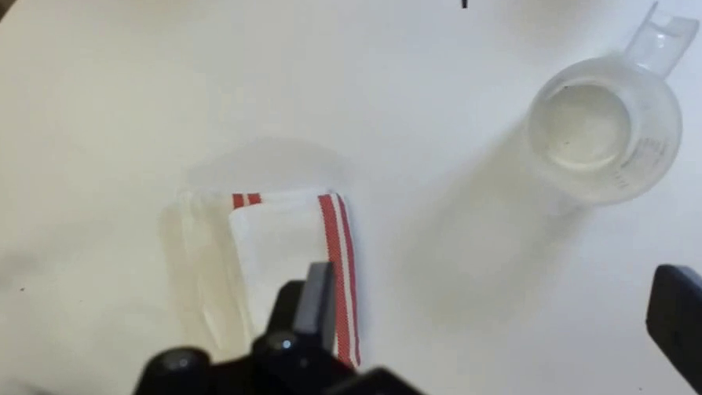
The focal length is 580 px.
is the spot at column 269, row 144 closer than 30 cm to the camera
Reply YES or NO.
NO

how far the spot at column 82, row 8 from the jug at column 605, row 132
43.7 cm

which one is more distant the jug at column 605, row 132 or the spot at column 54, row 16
the spot at column 54, row 16

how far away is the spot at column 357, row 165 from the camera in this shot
45.8 cm

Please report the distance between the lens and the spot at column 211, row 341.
52.9 cm

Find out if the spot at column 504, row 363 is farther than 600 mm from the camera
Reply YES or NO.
NO

